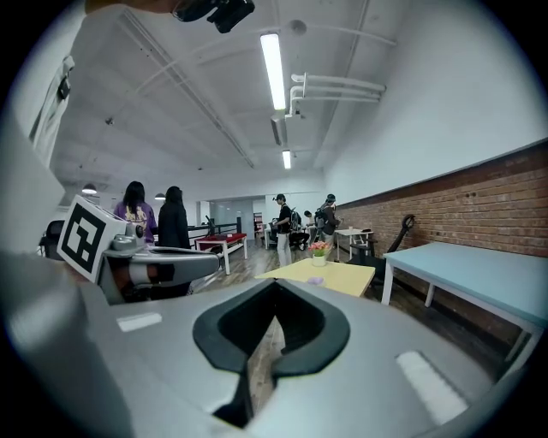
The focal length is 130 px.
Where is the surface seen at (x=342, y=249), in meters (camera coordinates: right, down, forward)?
(2.049, 1.100, 3.711)

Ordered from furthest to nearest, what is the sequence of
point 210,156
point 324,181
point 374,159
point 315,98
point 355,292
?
point 324,181 > point 210,156 > point 374,159 > point 315,98 > point 355,292

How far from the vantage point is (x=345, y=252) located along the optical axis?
340.9cm

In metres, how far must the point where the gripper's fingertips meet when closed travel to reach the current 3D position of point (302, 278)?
0.749

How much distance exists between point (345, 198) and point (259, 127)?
291.7cm

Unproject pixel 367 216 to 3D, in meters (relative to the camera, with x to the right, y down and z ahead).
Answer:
(1.870, 0.054, 2.356)

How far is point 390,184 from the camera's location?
1502 millimetres

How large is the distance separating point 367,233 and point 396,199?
87.1cm

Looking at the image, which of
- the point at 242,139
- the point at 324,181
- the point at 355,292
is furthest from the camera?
the point at 324,181

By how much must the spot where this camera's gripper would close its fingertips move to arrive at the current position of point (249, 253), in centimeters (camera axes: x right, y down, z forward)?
(-90.7, 124.6, 398.5)

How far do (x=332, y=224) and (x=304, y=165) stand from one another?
3159mm

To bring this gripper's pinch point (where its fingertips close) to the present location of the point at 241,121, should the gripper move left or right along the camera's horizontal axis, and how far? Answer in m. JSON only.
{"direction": "left", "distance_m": 0.860}

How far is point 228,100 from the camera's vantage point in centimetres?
195.4

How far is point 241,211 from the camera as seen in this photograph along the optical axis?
570.4cm

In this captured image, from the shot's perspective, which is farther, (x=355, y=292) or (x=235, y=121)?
(x=235, y=121)

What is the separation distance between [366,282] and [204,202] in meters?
6.302

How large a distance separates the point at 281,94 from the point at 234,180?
4266mm

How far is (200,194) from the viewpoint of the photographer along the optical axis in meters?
5.311

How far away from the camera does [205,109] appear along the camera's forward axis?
195.2cm

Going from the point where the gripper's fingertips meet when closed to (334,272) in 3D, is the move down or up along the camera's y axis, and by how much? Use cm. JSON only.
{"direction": "down", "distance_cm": 33.9}

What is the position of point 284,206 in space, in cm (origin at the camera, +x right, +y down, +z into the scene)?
(15.6, -16.4, 272.3)

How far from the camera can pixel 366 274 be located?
672 millimetres

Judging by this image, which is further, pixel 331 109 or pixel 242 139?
pixel 242 139

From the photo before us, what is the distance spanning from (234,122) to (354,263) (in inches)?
145.45

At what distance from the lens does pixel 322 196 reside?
5012 millimetres

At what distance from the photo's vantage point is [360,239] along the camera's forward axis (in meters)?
2.265
